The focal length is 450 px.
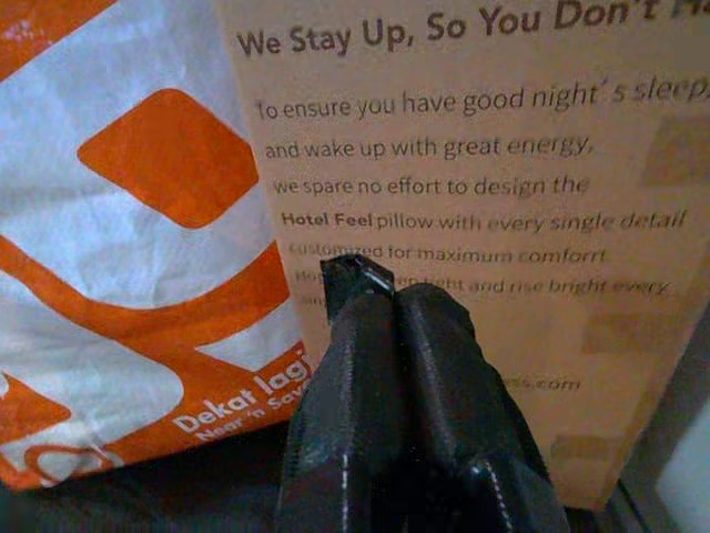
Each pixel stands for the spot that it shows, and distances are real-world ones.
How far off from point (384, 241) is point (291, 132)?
0.052m

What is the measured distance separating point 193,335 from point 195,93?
0.410ft

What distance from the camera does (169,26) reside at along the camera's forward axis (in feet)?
0.558

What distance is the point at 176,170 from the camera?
0.191m

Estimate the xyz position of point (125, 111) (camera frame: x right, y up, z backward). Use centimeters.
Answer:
(-9.0, 5.9, -17.5)

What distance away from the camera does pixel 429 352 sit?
0.070 m

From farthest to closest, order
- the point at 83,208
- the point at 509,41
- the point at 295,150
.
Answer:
the point at 83,208, the point at 295,150, the point at 509,41

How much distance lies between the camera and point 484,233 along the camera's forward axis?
159 mm

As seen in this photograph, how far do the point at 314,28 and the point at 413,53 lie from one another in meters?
0.030

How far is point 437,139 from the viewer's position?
0.465 feet

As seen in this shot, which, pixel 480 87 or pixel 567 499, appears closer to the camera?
pixel 480 87

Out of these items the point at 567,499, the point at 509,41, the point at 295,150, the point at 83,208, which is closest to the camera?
the point at 509,41

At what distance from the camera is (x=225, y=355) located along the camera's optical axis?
253mm

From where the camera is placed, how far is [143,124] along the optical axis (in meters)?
0.179

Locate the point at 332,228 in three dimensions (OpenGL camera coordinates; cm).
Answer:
(-0.9, 1.3, -17.0)

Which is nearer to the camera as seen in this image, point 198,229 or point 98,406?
point 198,229

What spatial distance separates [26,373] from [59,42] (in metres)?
0.181

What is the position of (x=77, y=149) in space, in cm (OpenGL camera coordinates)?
(-11.1, 4.5, -17.8)

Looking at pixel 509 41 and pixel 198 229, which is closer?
pixel 509 41

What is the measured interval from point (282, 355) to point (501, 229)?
0.157 m

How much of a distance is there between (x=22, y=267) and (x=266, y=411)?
0.156m

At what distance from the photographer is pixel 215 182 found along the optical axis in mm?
200

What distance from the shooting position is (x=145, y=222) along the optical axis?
7.80 inches
